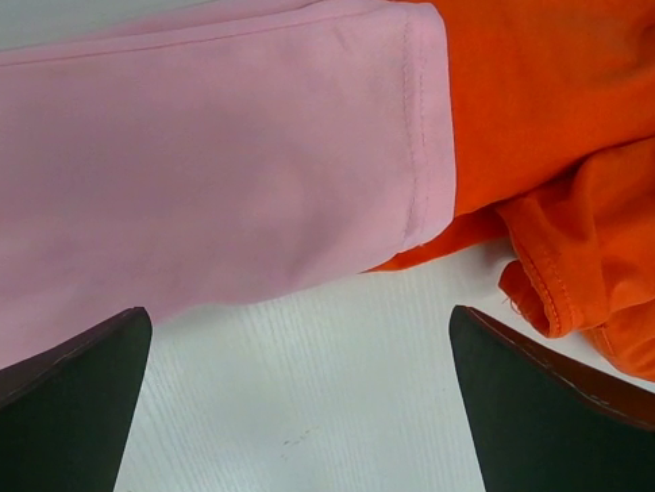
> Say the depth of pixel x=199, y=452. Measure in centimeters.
26.3
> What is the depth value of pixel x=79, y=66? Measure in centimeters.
20.8
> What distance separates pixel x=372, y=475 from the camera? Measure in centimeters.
30.6
